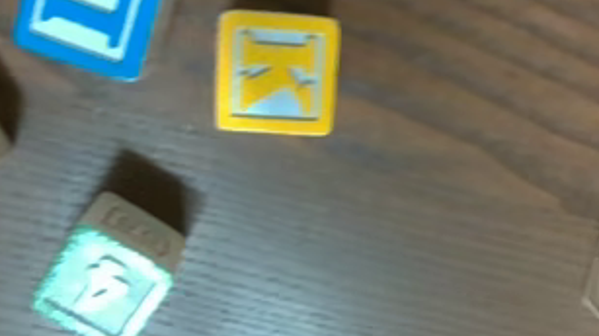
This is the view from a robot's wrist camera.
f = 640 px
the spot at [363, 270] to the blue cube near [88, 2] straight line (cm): 11.7
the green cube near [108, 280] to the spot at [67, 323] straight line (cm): 1.8
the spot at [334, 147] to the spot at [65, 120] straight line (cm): 8.1
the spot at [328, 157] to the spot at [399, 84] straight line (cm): 3.1
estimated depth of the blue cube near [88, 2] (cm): 15.9
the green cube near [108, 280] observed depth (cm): 17.7
